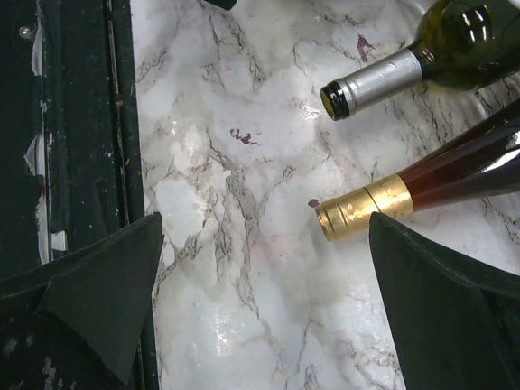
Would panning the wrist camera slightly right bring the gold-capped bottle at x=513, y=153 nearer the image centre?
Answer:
Yes.
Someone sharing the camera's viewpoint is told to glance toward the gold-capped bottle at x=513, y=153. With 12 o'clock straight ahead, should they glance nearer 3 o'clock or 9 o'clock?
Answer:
3 o'clock.
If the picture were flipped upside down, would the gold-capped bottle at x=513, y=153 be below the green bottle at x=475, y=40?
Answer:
No.
